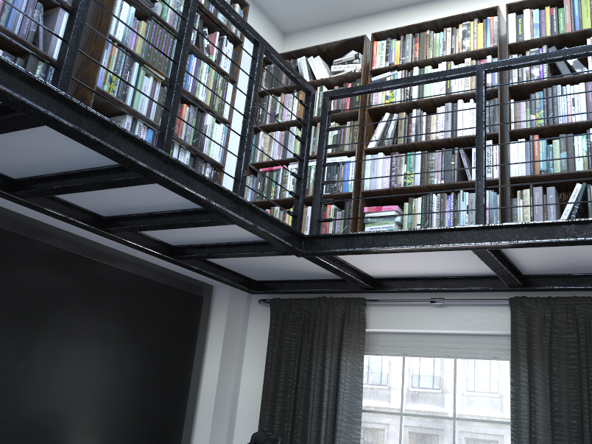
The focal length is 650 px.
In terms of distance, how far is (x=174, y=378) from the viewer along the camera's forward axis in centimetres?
400

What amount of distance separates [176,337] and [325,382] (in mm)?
939

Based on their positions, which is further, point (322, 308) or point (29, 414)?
point (322, 308)

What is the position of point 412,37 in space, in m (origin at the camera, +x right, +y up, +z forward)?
(0.77, 1.22, 4.22)

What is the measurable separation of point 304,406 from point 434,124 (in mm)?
1863

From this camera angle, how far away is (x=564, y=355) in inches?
132

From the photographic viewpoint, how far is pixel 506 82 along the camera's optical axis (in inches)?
155

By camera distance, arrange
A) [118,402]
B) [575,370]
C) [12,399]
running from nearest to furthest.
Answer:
[12,399] → [575,370] → [118,402]

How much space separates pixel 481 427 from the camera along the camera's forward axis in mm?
3678

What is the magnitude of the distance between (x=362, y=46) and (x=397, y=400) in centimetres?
236

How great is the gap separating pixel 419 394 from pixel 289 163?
1.70 metres

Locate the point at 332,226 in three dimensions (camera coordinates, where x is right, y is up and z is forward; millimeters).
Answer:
(228, -26, 4080)

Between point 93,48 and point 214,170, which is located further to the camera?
point 214,170

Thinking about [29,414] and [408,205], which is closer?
[29,414]

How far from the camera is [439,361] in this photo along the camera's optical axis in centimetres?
390

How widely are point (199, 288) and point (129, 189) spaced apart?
4.92 feet

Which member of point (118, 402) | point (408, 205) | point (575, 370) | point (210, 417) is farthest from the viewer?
point (210, 417)

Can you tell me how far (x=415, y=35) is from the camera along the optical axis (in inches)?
165

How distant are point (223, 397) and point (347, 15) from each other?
2851 millimetres

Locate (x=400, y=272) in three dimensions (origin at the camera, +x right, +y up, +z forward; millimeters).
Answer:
(607, -290, 3812)

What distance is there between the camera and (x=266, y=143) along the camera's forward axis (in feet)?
15.0

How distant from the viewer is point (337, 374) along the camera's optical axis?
3.93 metres

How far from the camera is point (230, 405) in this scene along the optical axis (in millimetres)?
4272
